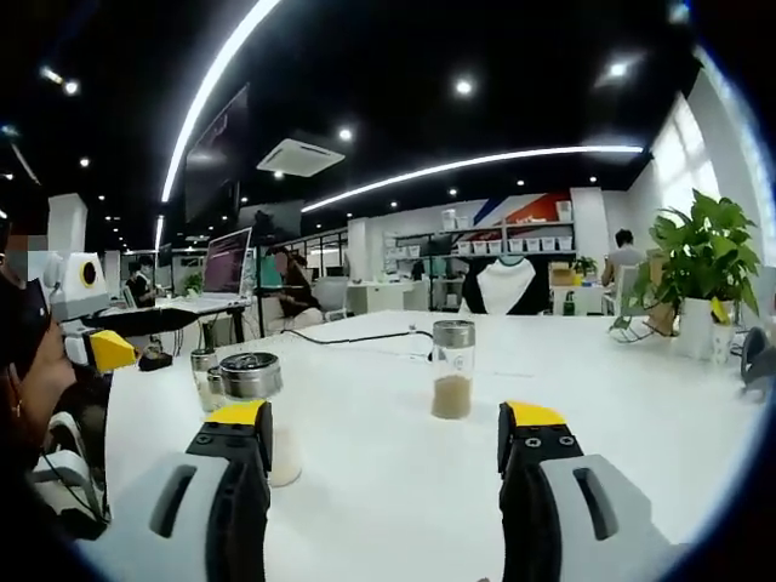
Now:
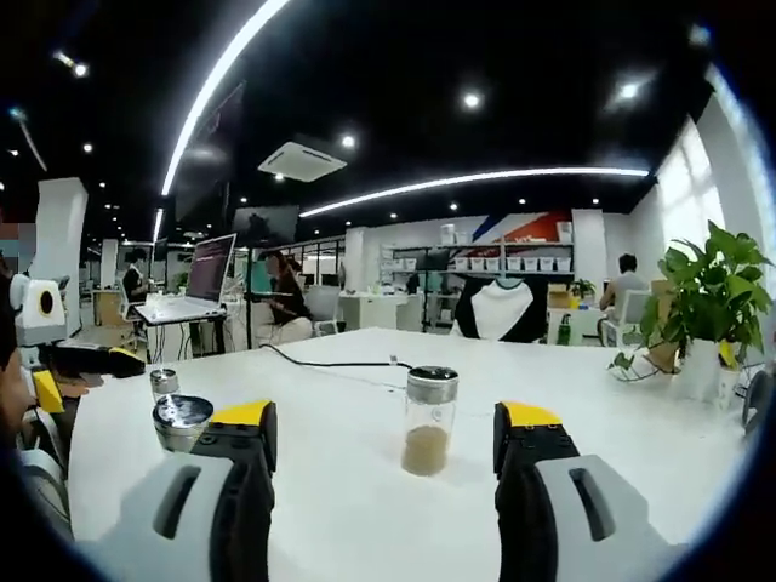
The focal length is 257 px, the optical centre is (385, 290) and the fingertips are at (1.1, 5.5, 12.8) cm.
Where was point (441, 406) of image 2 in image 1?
[463, 353]
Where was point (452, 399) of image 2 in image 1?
[472, 344]
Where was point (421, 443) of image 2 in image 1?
[447, 390]
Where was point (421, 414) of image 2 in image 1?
[444, 365]
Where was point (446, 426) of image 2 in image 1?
[468, 374]
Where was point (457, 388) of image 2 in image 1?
[475, 338]
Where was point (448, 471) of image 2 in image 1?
[472, 415]
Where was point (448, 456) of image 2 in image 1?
[471, 402]
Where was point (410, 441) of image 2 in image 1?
[437, 390]
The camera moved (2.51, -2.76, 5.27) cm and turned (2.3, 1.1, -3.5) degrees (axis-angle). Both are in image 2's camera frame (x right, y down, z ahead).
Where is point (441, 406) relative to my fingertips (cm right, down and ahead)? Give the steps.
Match in image 1: (463, 353)
Lens distortion: too large to triangulate
Estimated depth ≈ 23.5 cm
Right of the camera ≈ 5.7 cm
Down from the camera ≈ 11.7 cm
Offset = (right, down, depth) − fingertips = (5.7, 11.7, 23.5) − (1.1, 5.5, 12.8) = (4.6, 6.2, 10.7) cm
If I closed now, would that point be between the fingertips? no
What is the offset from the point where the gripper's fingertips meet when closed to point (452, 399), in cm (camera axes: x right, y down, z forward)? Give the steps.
Match in image 1: (472, 344)
Lens distortion: too large to triangulate
Estimated depth ≈ 24.1 cm
Right of the camera ≈ 6.9 cm
Down from the camera ≈ 11.2 cm
Offset = (right, down, depth) − fingertips = (6.9, 11.2, 24.1) − (1.1, 5.5, 12.8) = (5.8, 5.7, 11.3) cm
If I closed now, would that point be between the fingertips? no
